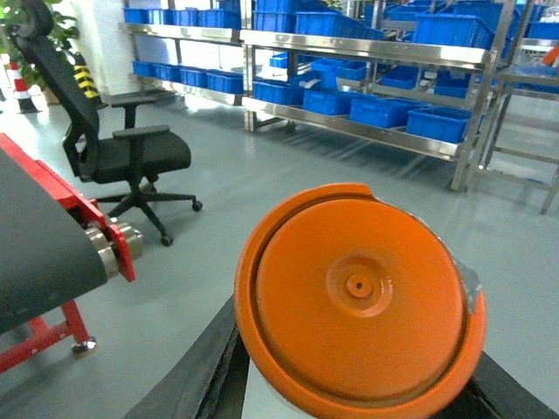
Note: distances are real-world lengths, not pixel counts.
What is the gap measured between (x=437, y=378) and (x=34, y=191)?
737 millimetres

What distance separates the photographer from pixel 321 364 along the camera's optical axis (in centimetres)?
6.3

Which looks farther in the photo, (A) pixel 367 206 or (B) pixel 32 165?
(B) pixel 32 165

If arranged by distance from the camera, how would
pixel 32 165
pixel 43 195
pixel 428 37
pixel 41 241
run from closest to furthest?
pixel 41 241 < pixel 43 195 < pixel 32 165 < pixel 428 37

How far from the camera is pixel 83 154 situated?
1.718 meters

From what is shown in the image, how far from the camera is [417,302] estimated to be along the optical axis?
66mm

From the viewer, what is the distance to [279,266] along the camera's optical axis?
0.067 metres

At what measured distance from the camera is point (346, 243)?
67 millimetres

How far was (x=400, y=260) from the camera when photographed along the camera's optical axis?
0.219 ft

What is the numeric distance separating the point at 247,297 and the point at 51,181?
75.4cm

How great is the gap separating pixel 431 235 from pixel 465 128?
2510 millimetres

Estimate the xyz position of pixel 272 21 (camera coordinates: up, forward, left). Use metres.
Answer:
(1.482, 2.628, 0.102)

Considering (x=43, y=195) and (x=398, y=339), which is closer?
(x=398, y=339)

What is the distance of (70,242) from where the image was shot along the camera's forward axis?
50.7 centimetres

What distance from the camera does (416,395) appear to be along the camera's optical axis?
0.061m

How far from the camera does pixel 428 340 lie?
6.4 cm

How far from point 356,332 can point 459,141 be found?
98.53 inches

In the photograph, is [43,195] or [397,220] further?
[43,195]

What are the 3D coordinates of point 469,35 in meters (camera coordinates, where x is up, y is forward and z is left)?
(1.004, 1.912, -1.007)

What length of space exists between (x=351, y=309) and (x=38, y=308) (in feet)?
1.767

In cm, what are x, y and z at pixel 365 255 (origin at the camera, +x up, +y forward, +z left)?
(-0.7, 6.7, -1.5)

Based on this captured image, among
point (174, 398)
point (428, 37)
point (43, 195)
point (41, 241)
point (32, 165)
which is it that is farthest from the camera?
point (428, 37)

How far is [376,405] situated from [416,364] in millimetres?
10
